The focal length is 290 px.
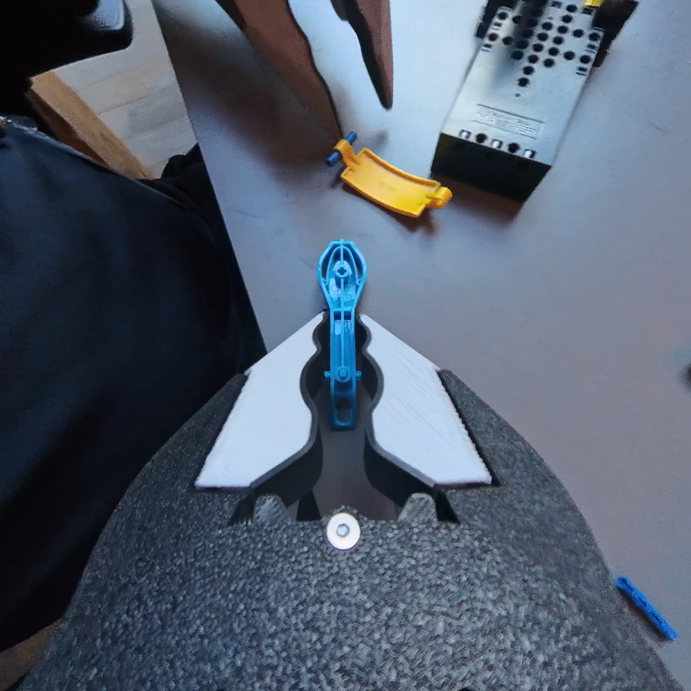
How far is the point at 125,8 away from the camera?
26.0 centimetres

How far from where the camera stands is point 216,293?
0.681 feet

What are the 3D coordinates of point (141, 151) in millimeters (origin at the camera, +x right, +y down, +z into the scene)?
(-735, -699, 1044)

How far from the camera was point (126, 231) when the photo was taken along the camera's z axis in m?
0.174

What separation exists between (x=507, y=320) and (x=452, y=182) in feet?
0.282

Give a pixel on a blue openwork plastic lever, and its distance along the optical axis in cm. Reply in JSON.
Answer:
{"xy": [342, 329], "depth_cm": 13.8}

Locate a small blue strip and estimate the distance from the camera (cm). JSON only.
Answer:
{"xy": [646, 613], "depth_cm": 11.6}

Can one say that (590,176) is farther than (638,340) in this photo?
Yes

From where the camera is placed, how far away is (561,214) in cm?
15.9

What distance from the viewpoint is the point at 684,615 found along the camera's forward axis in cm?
11.8

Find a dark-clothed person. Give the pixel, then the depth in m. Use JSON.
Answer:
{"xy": [93, 299], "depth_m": 0.147}

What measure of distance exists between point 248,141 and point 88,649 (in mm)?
225

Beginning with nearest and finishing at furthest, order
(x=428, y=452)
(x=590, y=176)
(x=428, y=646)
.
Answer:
(x=428, y=646) < (x=428, y=452) < (x=590, y=176)

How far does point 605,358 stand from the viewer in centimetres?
14.1

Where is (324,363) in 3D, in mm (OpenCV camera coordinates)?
(-11, 9, 146)

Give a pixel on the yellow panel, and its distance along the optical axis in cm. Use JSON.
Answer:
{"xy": [392, 187], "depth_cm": 16.6}

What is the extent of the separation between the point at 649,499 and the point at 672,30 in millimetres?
275

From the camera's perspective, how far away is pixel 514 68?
0.151m

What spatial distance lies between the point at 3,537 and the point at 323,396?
0.146 metres

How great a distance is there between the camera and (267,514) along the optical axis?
57 mm

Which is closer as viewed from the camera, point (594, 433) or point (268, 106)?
point (594, 433)
